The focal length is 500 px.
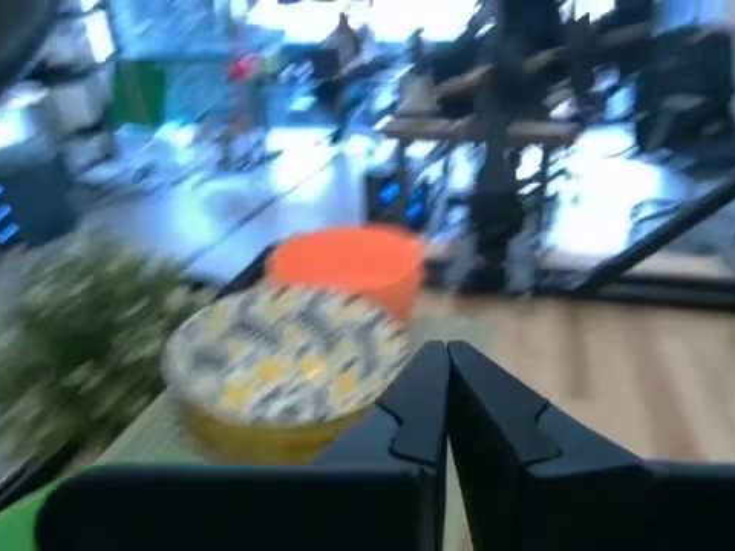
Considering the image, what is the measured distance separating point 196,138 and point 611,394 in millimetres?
4759

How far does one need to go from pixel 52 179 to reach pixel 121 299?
3.568 m

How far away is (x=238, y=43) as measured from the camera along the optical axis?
4.413 m

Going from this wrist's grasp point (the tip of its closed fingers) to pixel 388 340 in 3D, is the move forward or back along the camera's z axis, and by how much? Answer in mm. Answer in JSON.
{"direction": "forward", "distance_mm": 173}

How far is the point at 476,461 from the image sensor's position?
0.078m

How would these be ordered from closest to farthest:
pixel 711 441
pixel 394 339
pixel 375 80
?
1. pixel 394 339
2. pixel 711 441
3. pixel 375 80

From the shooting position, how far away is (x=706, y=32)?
2.401 meters

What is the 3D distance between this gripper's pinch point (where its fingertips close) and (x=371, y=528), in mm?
74

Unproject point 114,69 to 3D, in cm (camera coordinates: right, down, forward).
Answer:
(-213.2, -174.1, 434.0)

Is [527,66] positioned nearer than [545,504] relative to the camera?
No

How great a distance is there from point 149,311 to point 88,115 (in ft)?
14.354

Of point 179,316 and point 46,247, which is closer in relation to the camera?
point 179,316

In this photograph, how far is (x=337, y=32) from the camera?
4.249m

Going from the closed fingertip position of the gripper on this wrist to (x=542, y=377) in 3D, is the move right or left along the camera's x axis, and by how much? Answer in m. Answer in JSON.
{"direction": "right", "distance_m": 0.182}

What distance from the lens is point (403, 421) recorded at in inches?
2.69

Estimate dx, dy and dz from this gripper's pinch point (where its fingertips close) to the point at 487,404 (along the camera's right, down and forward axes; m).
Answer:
(0.000, -0.001, -0.035)

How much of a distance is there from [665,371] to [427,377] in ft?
1.880

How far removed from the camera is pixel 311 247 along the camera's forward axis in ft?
1.392

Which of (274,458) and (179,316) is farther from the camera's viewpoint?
(179,316)

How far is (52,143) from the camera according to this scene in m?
3.655

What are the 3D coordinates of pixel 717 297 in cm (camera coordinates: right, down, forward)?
(48.6, 3.1, 65.0)

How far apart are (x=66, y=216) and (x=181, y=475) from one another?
3969 mm

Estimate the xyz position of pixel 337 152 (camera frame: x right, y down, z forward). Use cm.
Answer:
(-26.6, -113.9, 463.6)

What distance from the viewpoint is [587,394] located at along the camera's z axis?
519mm

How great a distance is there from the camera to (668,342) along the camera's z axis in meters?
0.593

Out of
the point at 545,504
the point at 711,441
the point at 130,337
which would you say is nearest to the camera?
the point at 545,504

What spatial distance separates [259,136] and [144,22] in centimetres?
132.6
